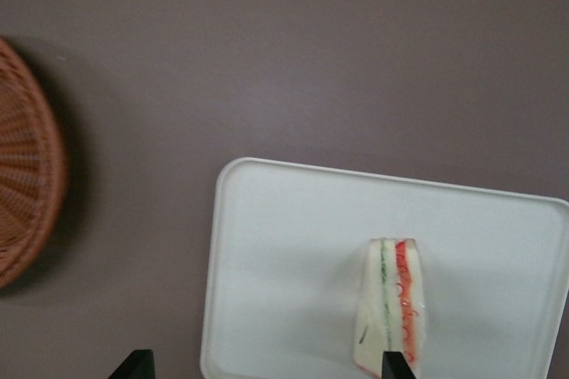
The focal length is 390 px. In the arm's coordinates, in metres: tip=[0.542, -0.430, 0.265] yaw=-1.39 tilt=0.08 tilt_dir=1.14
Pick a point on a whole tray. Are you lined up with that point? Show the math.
Whole tray: pixel (277, 276)
Spot straight below the gripper: (304, 251)
Error right in the image ≈ -0.030 m
Error up in the image ≈ -0.029 m
Image right, in the arm's axes = (cos(yaw), sin(yaw)) = (cos(-1.39), sin(-1.39)) = (0.180, -0.984)
Image up, in the arm's axes = (-sin(yaw), cos(yaw)) = (0.984, 0.180)
Move = error right × image right + error up × image up = -0.030 × (0.180, -0.984) + (-0.029) × (0.984, 0.180) = (-0.034, 0.024) m
Goal = tip + move = (0.542, -0.430) + (-0.034, 0.024) = (0.508, -0.406) m
Length of the move = √((-0.034)² + 0.024²) = 0.042 m
Lined up (within 0.02 m)? 0.042 ≥ 0.02, so no
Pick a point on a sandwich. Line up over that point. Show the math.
Sandwich: pixel (390, 313)
Spot straight below the gripper: (304, 251)
Error right in the image ≈ 0.085 m
Error up in the image ≈ -0.052 m
Image right, in the arm's axes = (cos(yaw), sin(yaw)) = (cos(-1.39), sin(-1.39)) = (0.180, -0.984)
Image up, in the arm's axes = (-sin(yaw), cos(yaw)) = (0.984, 0.180)
Move = error right × image right + error up × image up = 0.085 × (0.180, -0.984) + (-0.052) × (0.984, 0.180) = (-0.036, -0.093) m
Goal = tip + move = (0.542, -0.430) + (-0.036, -0.093) = (0.506, -0.523) m
Length of the move = √((-0.036)² + (-0.093)²) = 0.100 m
Lined up before moving (within 0.02 m)? 0.100 ≥ 0.02, so no
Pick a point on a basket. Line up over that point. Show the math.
Basket: pixel (11, 177)
Spot straight below the gripper: (304, 251)
Error right in the image ≈ -0.315 m
Error up in the image ≈ 0.082 m
Image right, in the arm's axes = (cos(yaw), sin(yaw)) = (cos(-1.39), sin(-1.39)) = (0.180, -0.984)
Image up, in the arm's axes = (-sin(yaw), cos(yaw)) = (0.984, 0.180)
Move = error right × image right + error up × image up = -0.315 × (0.180, -0.984) + 0.082 × (0.984, 0.180) = (0.024, 0.325) m
Goal = tip + move = (0.542, -0.430) + (0.024, 0.325) = (0.566, -0.105) m
Length of the move = √(0.024² + 0.325²) = 0.326 m
Lined up before moving (within 0.02 m)? 0.326 ≥ 0.02, so no
